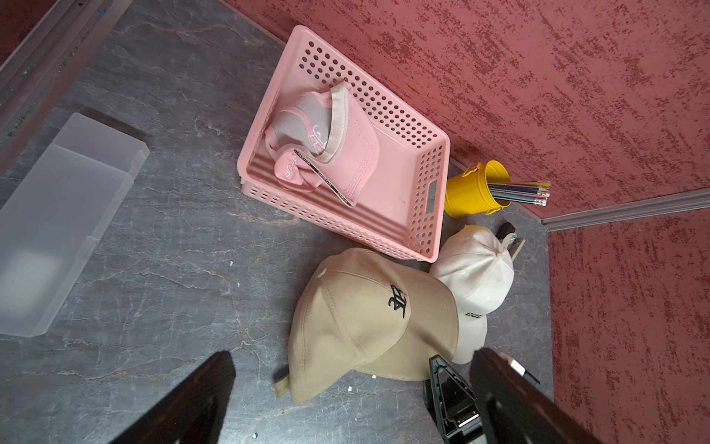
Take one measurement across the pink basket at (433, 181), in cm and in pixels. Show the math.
Physical size: about 34.2 cm
Edge pixels: (260, 104), (445, 183)
Size in the image = sqrt((445 - 260)^2 + (183 - 104)^2) = 201 px
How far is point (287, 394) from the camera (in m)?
0.350
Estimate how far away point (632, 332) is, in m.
0.624
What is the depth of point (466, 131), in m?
0.581
